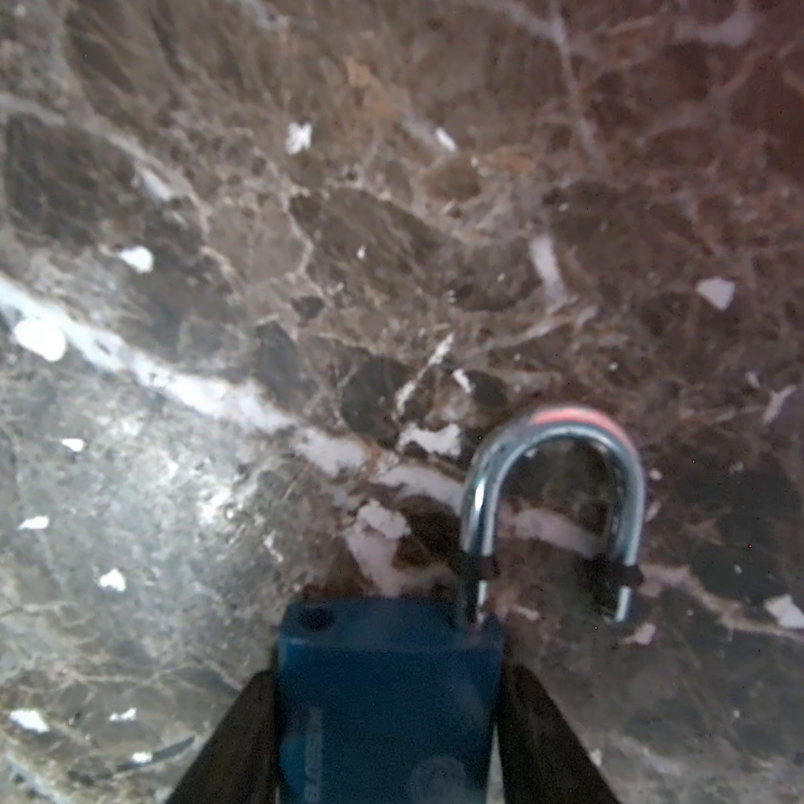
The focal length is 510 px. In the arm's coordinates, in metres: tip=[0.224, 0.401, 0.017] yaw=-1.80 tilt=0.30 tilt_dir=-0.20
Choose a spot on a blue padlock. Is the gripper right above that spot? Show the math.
Blue padlock: at (387, 712)
Spot straight below the gripper: (381, 696)
Gap right in the image ≈ 0.001 m
Gap up in the image ≈ 0.005 m, ignoring height (the point only appears below the landing spot because of the viewpoint)
Image right, in the arm's axes = (cos(yaw), sin(yaw)) = (cos(-1.80), sin(-1.80)) = (-0.227, -0.974)
Image up, in the arm's axes = (-sin(yaw), cos(yaw)) = (0.974, -0.227)
Move = gap right × image right + gap up × image up = 0.001 × (-0.227, -0.974) + 0.005 × (0.974, -0.227) = (0.005, -0.002) m
Target = tip + move = (0.224, 0.401) + (0.005, -0.002) = (0.229, 0.399) m
Length of the move = √(0.005² + (-0.002)²) = 0.005 m
Lined up (within 0.02 m)? 0.005 < 0.02, so yes
